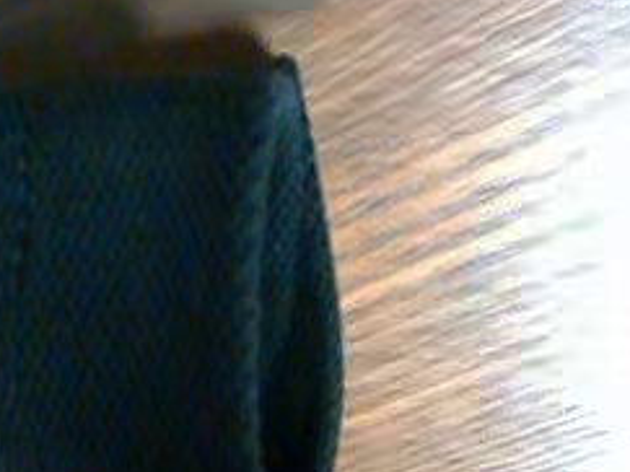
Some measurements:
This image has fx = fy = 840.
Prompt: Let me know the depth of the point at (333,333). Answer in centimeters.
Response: About 8.5 cm.

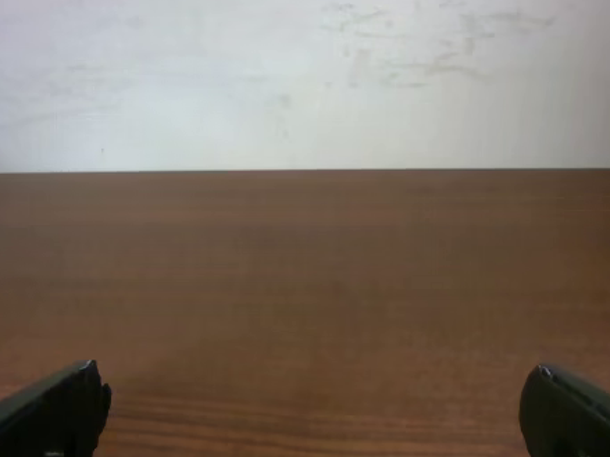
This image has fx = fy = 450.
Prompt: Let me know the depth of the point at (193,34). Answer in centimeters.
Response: About 55.4 cm.

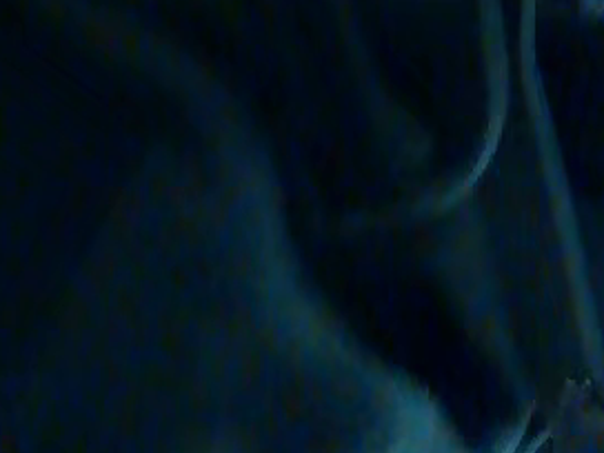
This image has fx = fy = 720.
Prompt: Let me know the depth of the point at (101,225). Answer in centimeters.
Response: About 12.4 cm.

